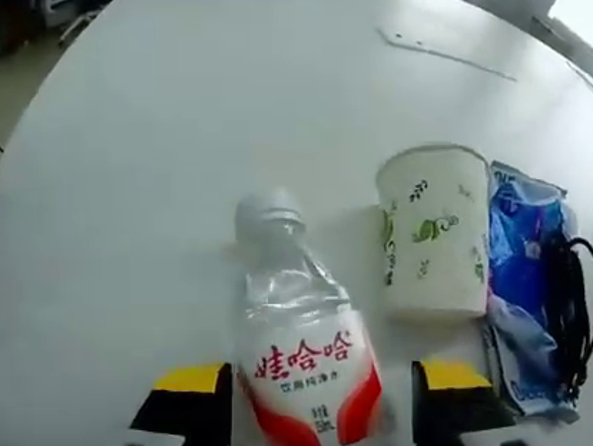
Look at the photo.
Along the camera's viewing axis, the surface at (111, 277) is 149 millimeters out.
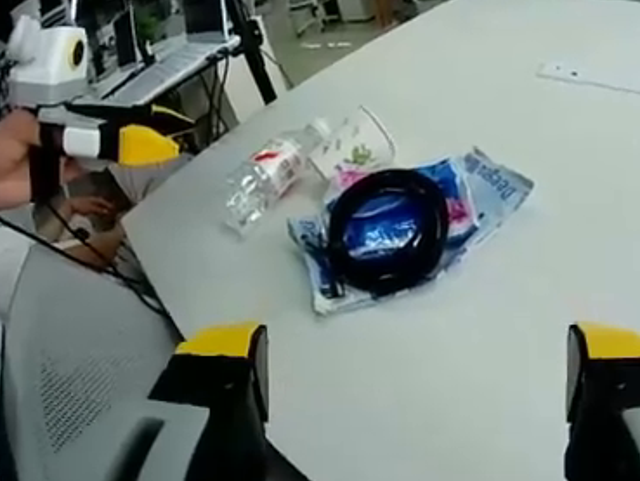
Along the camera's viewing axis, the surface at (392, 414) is 227 millimeters out.
